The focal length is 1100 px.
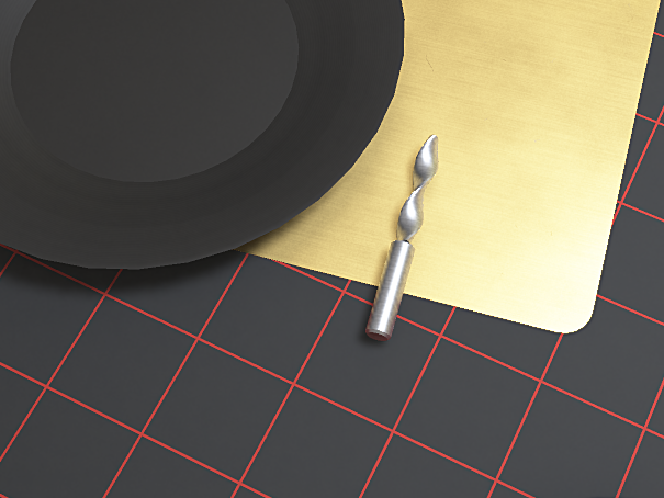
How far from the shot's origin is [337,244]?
0.496 m

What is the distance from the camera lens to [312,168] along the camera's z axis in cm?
49.2

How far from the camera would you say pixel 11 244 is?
0.479m

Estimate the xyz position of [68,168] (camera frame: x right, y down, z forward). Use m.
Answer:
(-0.121, -0.037, 0.514)

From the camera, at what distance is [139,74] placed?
0.534 m

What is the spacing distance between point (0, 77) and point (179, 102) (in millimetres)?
87

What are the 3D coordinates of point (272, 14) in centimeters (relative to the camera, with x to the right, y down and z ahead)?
(-2.9, -11.5, 54.4)

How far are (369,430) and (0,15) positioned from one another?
0.897 ft

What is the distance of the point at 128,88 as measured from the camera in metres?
0.531

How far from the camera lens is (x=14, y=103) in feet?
1.740

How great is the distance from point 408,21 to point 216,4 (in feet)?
0.312

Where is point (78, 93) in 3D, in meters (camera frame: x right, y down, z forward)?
(-0.120, -0.074, 0.531)

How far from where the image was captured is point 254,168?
50.4 cm

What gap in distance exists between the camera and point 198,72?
532 millimetres

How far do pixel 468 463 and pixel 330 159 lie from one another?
0.146 m

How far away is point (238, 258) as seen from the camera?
0.496 metres
